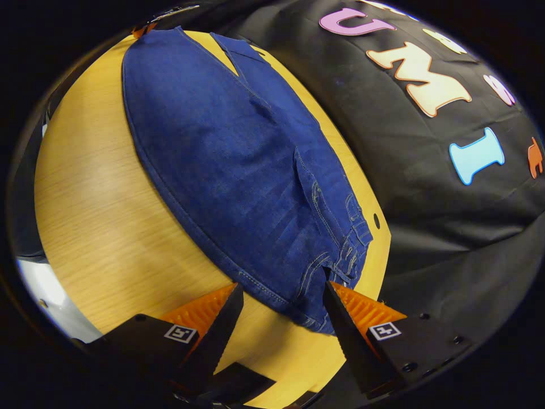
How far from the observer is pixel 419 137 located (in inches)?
16.32

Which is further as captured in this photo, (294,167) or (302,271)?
(294,167)

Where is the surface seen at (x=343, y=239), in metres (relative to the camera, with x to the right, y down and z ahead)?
(0.118, 0.066, 0.282)

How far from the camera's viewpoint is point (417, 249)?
1.986 ft

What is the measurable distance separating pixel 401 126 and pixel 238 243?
25.17 inches

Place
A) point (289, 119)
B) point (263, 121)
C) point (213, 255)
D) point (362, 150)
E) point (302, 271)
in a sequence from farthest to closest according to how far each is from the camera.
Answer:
point (362, 150) → point (289, 119) → point (263, 121) → point (302, 271) → point (213, 255)

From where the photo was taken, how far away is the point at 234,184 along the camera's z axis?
18.1 cm

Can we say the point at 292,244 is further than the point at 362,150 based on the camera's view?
No

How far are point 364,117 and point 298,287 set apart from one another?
2.062 ft

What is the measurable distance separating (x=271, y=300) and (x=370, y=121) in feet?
2.144

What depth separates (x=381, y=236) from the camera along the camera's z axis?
0.525 m

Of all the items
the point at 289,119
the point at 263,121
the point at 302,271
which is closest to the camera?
the point at 302,271

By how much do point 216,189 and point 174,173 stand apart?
4.4cm

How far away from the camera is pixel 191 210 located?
14.2 cm

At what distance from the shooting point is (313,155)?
337mm

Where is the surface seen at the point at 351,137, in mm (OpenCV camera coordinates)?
(286, -282, 576)

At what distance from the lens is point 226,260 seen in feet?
0.478

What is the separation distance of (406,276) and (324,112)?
0.900 metres

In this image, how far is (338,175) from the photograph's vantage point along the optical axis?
0.403 meters

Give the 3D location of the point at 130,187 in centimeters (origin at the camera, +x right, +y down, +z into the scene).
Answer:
(-11.6, -1.6, 11.3)

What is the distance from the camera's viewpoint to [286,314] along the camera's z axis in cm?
15.9

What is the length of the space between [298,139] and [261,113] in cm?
9.4

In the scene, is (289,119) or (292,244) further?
(289,119)
